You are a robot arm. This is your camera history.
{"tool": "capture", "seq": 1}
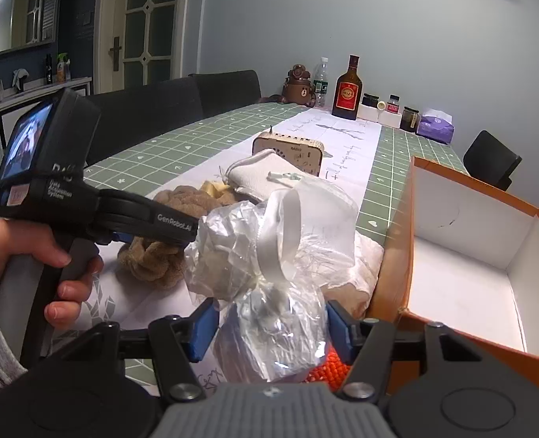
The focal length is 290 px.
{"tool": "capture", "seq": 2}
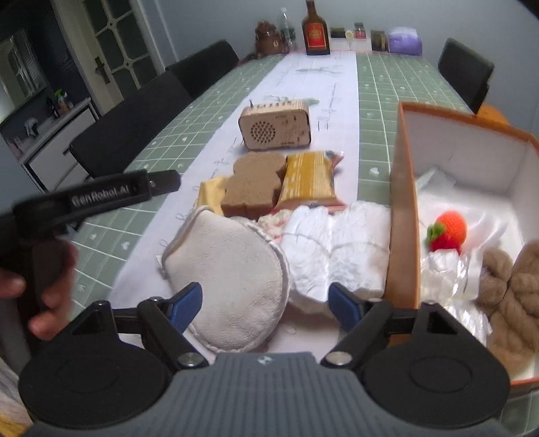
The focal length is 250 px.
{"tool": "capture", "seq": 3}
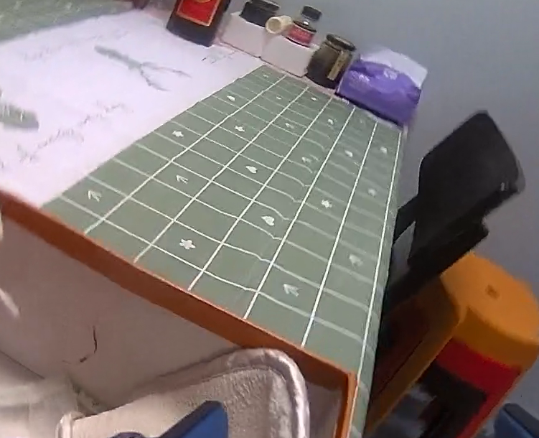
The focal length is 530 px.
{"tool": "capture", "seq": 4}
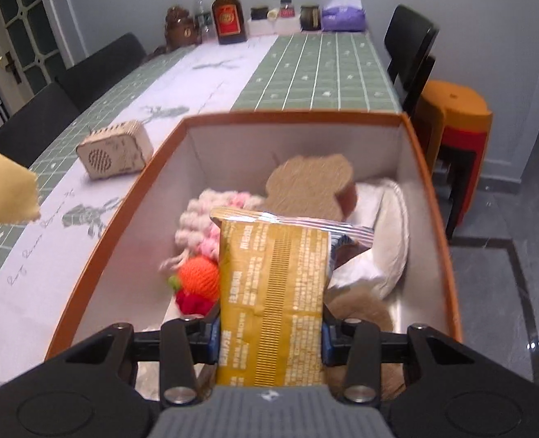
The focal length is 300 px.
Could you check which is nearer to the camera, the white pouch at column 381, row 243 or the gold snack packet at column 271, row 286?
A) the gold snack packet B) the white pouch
A

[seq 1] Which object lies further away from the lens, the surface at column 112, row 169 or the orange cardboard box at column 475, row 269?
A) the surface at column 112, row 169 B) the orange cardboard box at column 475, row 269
A

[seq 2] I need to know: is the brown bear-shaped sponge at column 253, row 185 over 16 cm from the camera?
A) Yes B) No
A

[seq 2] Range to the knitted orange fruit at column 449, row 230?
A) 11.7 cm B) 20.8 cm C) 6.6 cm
B

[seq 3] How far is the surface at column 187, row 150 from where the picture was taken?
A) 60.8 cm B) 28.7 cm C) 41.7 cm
A

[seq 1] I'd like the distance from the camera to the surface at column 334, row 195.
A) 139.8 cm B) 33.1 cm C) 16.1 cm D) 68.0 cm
B

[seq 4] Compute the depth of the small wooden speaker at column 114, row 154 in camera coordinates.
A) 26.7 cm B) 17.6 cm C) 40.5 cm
C

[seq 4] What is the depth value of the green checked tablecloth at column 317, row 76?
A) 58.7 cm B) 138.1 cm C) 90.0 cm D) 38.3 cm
A

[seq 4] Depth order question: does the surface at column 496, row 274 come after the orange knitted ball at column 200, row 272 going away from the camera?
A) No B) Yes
B

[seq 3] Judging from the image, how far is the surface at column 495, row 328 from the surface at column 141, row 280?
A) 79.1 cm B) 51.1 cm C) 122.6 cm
A

